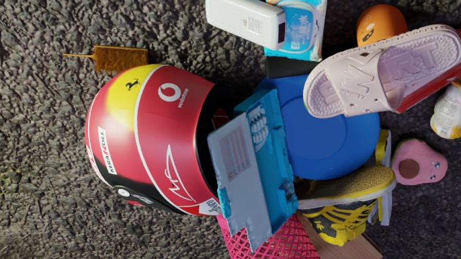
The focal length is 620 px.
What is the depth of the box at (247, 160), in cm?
96.9
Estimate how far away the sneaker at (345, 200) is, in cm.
109.0
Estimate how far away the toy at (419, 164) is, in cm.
110.8
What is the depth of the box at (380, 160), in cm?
112.4
